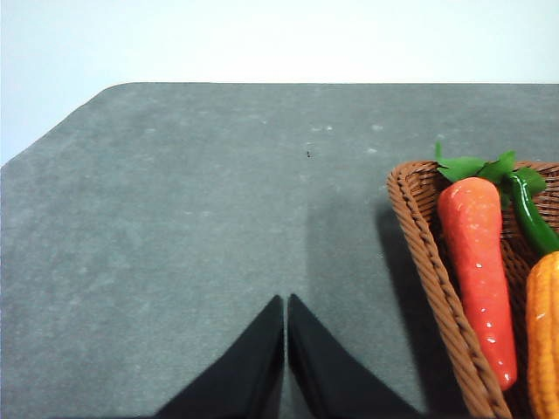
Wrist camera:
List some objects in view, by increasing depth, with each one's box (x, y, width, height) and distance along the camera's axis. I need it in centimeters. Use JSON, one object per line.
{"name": "red carrot", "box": [438, 177, 79, 213], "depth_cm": 26.5}
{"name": "green chili pepper", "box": [506, 172, 53, 85], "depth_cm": 28.2}
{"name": "brown wicker basket", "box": [387, 161, 172, 256], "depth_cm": 30.7}

